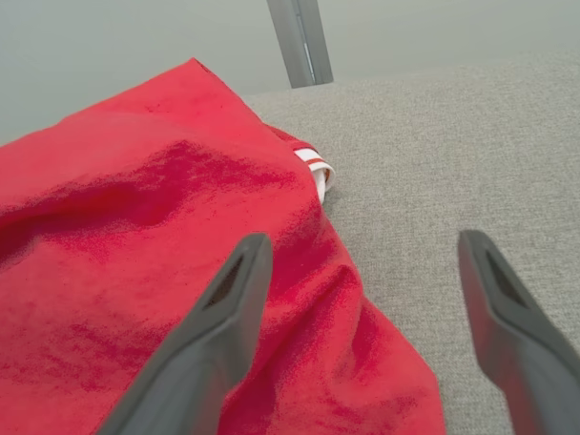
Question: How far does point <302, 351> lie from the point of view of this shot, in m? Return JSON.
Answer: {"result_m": 0.168}

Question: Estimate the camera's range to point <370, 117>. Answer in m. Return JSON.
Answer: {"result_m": 0.346}

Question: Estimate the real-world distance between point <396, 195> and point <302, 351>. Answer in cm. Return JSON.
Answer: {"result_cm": 12.6}

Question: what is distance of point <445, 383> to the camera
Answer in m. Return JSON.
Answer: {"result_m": 0.175}

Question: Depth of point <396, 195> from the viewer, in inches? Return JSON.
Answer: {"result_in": 10.4}

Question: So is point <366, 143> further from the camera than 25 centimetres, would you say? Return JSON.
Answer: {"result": true}

